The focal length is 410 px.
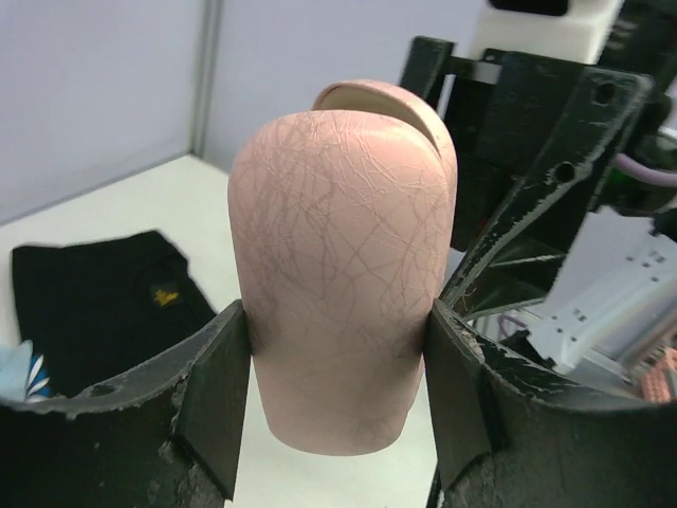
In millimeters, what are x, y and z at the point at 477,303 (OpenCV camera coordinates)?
(56, 21, 175)

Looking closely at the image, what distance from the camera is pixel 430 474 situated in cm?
50.8

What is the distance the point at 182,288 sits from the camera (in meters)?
0.59

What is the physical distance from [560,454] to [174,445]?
0.06 meters

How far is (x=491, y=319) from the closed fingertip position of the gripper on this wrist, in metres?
0.71

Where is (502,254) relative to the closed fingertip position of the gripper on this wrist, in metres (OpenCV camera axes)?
(0.068, -0.019, 0.022)

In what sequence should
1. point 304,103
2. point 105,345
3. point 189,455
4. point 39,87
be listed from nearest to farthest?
point 189,455, point 105,345, point 39,87, point 304,103

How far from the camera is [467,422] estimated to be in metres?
0.09

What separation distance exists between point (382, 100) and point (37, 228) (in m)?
0.68

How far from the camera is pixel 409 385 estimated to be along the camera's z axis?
138 millimetres

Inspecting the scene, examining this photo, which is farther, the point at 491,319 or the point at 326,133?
the point at 491,319

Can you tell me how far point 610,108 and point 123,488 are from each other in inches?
7.24

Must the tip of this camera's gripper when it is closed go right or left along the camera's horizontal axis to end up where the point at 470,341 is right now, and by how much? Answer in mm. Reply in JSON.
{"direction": "right", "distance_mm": 33}

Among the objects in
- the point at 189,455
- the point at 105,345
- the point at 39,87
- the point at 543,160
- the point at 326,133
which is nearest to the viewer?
the point at 189,455

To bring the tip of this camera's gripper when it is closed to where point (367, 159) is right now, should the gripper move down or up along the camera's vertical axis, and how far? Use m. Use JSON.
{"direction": "up", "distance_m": 0.042}

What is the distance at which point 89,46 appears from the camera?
24.46 inches

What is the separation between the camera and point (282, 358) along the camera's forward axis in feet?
0.42

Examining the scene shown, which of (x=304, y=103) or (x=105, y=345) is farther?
(x=304, y=103)

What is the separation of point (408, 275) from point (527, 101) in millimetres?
122

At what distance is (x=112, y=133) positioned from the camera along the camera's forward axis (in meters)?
0.74

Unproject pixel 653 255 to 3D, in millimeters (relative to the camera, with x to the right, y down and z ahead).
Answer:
(351, 3, 465)

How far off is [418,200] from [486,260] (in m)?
0.07

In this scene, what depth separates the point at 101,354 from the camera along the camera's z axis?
47.2cm

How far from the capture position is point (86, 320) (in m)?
0.50

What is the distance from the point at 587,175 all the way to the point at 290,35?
0.75 meters

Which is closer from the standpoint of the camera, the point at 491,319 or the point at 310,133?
the point at 310,133

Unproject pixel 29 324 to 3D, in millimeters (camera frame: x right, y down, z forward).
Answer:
(-365, 82, 471)
